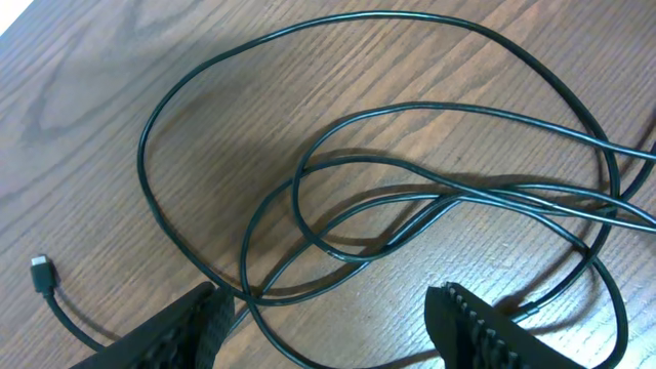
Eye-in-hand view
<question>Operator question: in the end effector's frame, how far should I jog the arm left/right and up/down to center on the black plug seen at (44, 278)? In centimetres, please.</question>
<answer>left: 20.8 cm / down: 9.5 cm</answer>
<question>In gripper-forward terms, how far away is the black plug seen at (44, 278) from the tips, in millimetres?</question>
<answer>115 mm</answer>
